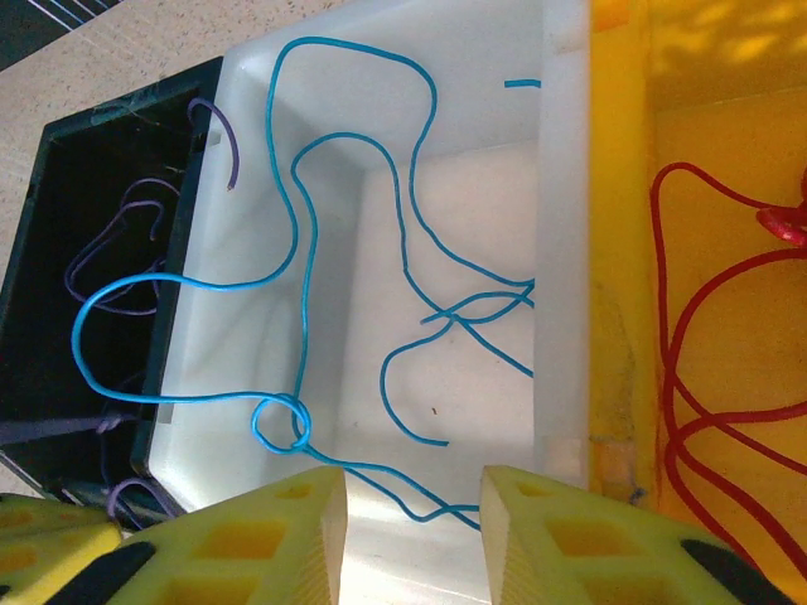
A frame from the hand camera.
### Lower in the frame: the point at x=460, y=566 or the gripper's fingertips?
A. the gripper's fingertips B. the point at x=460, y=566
B. the point at x=460, y=566

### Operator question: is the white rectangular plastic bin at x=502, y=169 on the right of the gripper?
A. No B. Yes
B. Yes

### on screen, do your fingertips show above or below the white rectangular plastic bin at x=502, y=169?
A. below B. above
A. below

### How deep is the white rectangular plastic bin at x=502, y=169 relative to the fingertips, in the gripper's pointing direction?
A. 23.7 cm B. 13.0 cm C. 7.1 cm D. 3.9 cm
B. 13.0 cm

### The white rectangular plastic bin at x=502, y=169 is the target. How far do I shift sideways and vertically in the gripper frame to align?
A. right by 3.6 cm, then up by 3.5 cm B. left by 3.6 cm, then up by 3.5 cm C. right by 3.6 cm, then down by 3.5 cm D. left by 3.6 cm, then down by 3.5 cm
A. right by 3.6 cm, then up by 3.5 cm

